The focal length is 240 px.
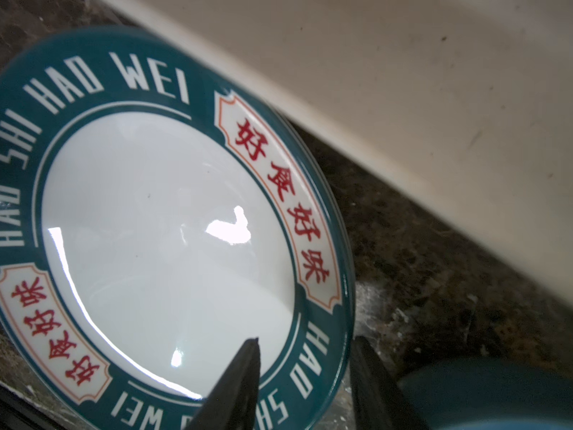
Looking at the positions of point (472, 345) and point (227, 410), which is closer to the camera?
point (227, 410)

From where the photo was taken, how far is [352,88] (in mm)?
97

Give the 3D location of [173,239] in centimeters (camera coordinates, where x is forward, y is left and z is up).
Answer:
(13.0, 5.8, -1.2)

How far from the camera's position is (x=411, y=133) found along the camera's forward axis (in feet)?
0.312

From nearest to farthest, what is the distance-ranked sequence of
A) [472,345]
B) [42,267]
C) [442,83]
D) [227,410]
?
1. [227,410]
2. [442,83]
3. [472,345]
4. [42,267]

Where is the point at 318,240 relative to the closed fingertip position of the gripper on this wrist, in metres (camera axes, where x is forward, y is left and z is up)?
(0.002, -0.007, 0.040)

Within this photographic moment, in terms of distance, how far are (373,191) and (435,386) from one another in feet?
0.250

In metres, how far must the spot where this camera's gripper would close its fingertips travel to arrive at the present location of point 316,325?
0.015

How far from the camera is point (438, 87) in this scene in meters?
0.089

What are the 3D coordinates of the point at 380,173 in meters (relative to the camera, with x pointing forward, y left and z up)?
(0.104, -0.042, 0.017)

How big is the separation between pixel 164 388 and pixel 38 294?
0.089 m

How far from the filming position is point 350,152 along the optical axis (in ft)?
0.347

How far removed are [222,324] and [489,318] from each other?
0.433 ft

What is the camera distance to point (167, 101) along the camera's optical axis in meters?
0.103

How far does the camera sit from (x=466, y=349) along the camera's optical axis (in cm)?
11.2

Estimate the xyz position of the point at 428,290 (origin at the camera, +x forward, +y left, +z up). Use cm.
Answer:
(11.0, -6.8, -3.4)

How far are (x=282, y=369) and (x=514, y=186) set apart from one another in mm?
129

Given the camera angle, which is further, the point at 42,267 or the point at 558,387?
the point at 42,267

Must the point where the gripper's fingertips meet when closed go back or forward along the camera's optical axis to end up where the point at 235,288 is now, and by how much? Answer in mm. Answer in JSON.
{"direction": "forward", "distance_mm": 32}

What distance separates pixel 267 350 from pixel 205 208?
0.075m

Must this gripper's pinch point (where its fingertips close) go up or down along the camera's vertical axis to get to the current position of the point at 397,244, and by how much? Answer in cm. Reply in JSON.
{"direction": "up", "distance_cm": 3.7}

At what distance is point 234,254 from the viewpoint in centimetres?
12.2

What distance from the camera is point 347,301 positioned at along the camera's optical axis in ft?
0.309

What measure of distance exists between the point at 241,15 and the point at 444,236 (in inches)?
4.96

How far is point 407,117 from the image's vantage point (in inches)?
3.71

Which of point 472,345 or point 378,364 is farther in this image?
point 472,345

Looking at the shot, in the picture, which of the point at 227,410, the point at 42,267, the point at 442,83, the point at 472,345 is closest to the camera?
the point at 227,410
